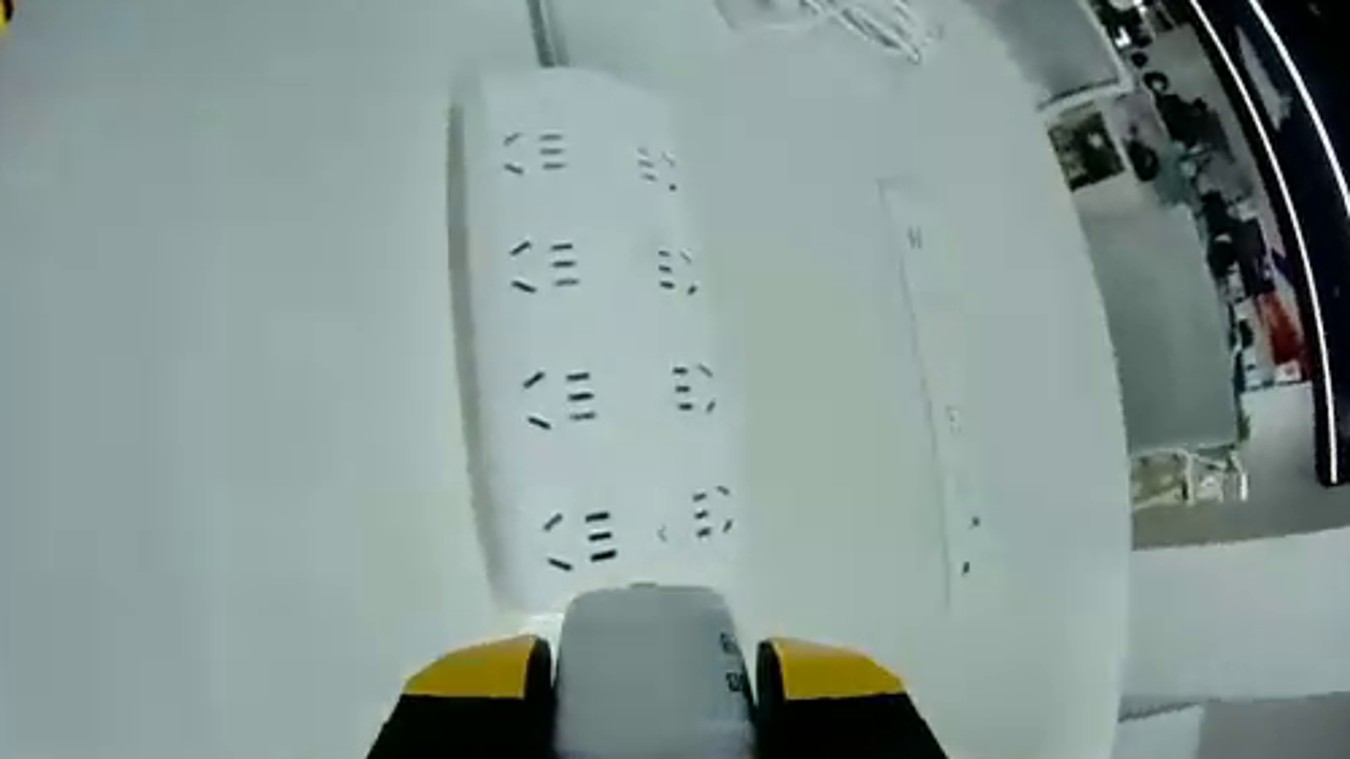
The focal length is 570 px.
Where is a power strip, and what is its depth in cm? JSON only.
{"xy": [598, 374], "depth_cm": 18.2}
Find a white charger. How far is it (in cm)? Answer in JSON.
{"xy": [654, 711], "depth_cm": 8.1}
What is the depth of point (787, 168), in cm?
29.6
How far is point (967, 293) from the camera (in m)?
0.39
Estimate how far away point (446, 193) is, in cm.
19.5
